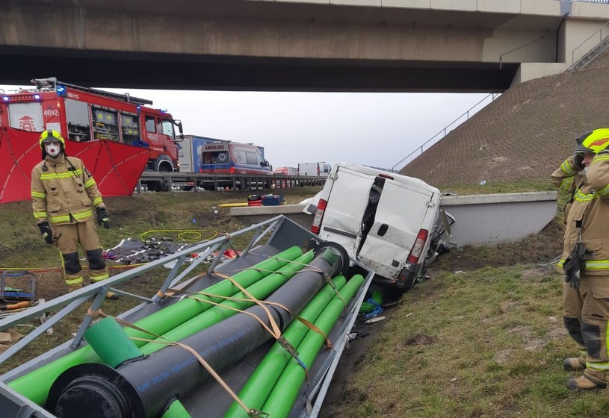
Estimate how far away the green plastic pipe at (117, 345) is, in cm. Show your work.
Endpoints: (95, 322), (125, 361)
Physical size ~ 24.8 cm
Apparent size = sqrt((125 - 95)**2 + (361 - 322)**2) = 49 px
Focal length ~ 410 px
Distance = focal length * physical size / apparent size = 410 * 24.8 / 49 = 207.5 cm
